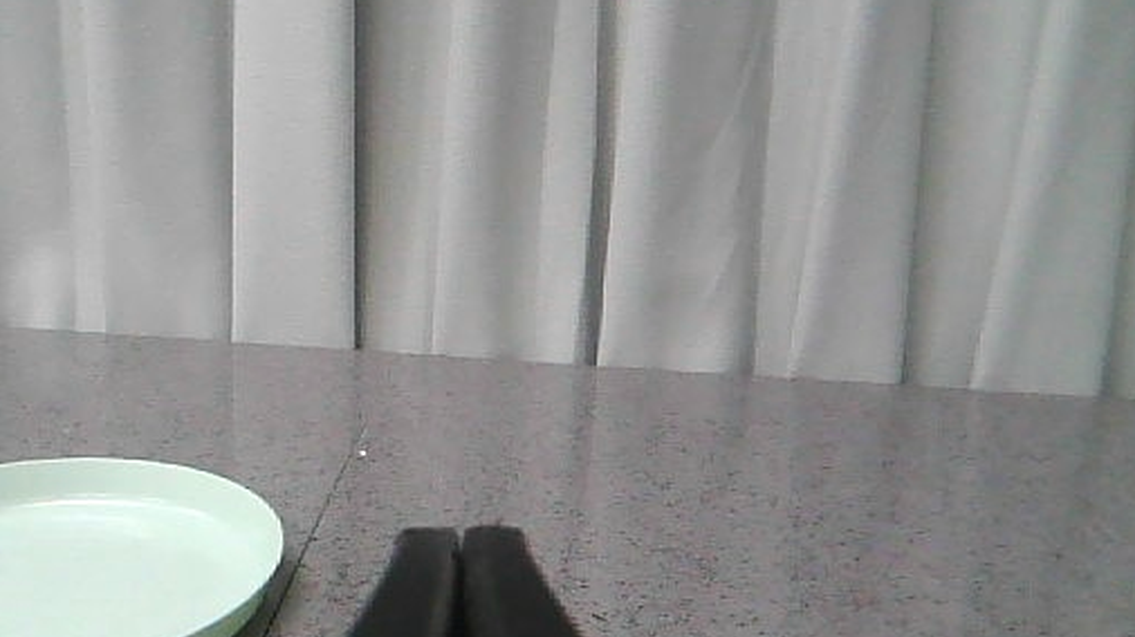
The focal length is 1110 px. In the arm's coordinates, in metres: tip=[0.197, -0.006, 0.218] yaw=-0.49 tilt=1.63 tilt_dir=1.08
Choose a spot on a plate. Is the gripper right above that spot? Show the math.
Plate: pixel (19, 584)
Where the gripper would land: below the picture
Error right in the picture: about -0.157 m
Error up in the picture: about 0.281 m
Picture right, in the arm's axes = (cos(yaw), sin(yaw)) = (cos(-0.49), sin(-0.49)) = (0.882, -0.471)
Picture up, in the arm's axes = (-sin(yaw), cos(yaw)) = (0.471, 0.882)
Move = error right * picture right + error up * picture up = -0.157 * (0.882, -0.471) + 0.281 * (0.471, 0.882) = (-0.006, 0.322) m
New position = tip + move = (0.197, -0.006) + (-0.006, 0.322) = (0.191, 0.316) m
Length of the move = sqrt((-0.006)^2 + 0.322^2) = 0.322 m
Lined up (within 0.02 m)? 0.322 >= 0.02, so no
